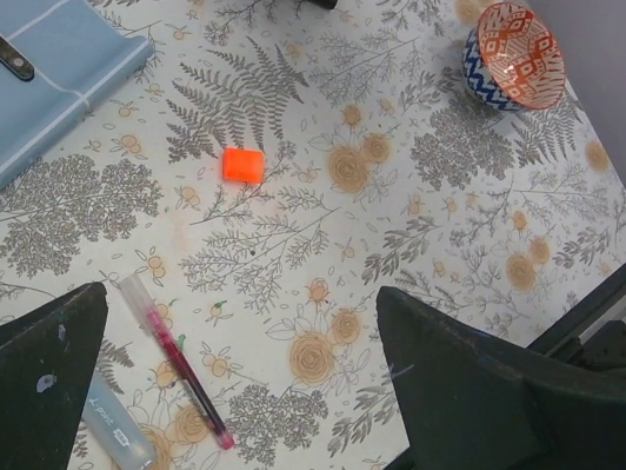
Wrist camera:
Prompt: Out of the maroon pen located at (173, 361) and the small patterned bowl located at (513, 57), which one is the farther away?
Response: small patterned bowl

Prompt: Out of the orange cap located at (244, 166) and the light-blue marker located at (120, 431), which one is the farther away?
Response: orange cap

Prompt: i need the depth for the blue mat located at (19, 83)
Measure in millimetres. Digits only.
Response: 330

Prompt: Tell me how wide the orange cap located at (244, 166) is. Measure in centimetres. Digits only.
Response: 3.5

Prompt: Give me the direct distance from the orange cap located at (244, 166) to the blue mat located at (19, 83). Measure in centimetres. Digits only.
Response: 17.5

